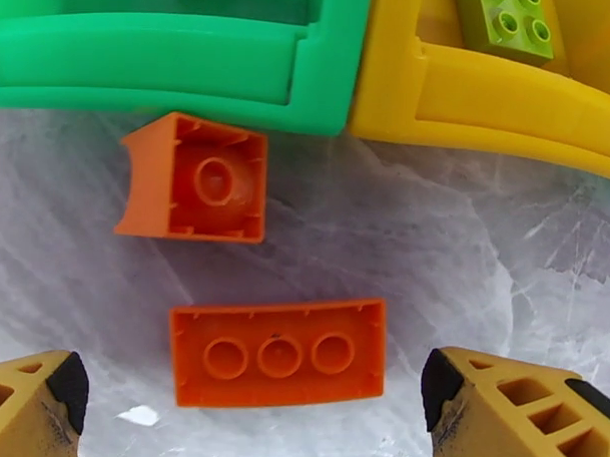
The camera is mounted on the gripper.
- To look directly at the upturned orange brick at <194, 178>, should a person sharing the camera's viewpoint turn left or right?
- Left
- Suppose two grippers wait at opposite side edges of the image. Which one, left or right, has the shorter reach to the upturned orange brick at <194, 178>?
- Left
